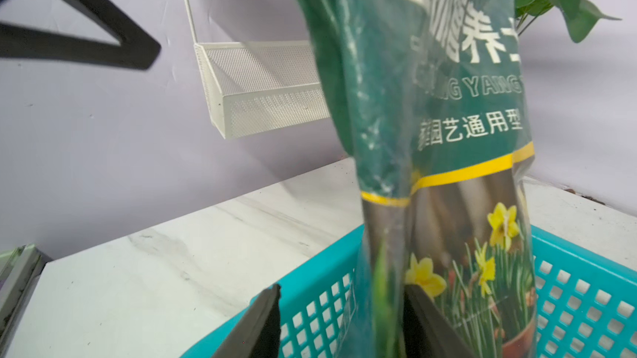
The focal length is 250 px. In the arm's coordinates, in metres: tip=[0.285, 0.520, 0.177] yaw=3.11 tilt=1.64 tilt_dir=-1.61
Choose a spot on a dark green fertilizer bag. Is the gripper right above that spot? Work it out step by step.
Dark green fertilizer bag: pixel (408, 7)
Going straight down, the gripper lands at: (340, 300)
Gap right in the image: about 0.020 m
Gap up in the image: about 0.009 m
Image right, in the arm's axes = (cos(yaw), sin(yaw)) = (cos(3.11), sin(3.11)) = (-1.000, 0.032)
Image up, in the arm's axes = (-sin(yaw), cos(yaw)) = (-0.032, -1.000)
Move = gap right * image right + gap up * image up = 0.020 * (-1.000, 0.032) + 0.009 * (-0.032, -1.000) = (-0.020, -0.008) m
Target = tip + move = (0.285, 0.520) + (-0.020, -0.008) = (0.265, 0.512) m
Length of the move = sqrt((-0.020)^2 + (-0.008)^2) = 0.022 m
Lined up (within 0.02 m)? 0.022 >= 0.02, so no
